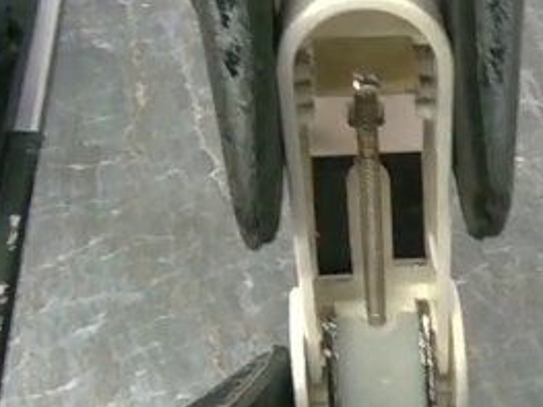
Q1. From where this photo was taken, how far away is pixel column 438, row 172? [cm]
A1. Roughly 12.0 cm

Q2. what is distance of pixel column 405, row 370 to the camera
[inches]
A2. Roughly 5.4 in

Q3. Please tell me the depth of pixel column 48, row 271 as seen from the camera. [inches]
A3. Roughly 16.4 in

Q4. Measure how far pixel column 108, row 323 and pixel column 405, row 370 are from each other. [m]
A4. Roughly 0.277 m

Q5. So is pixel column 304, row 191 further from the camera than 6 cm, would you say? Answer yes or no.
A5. Yes

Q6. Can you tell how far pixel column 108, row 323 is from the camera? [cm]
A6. Roughly 40.0 cm

